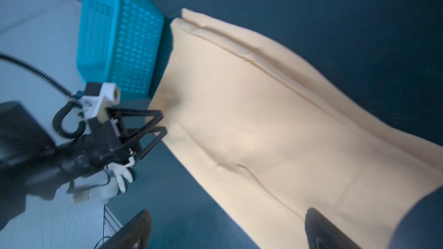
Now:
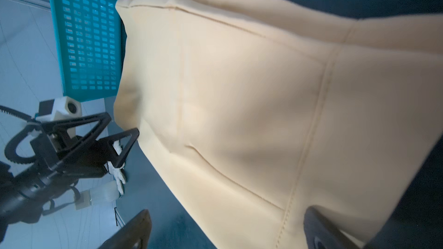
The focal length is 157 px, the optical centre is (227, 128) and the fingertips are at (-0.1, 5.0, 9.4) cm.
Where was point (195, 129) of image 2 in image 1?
[249, 154]
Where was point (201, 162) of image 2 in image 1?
[252, 181]
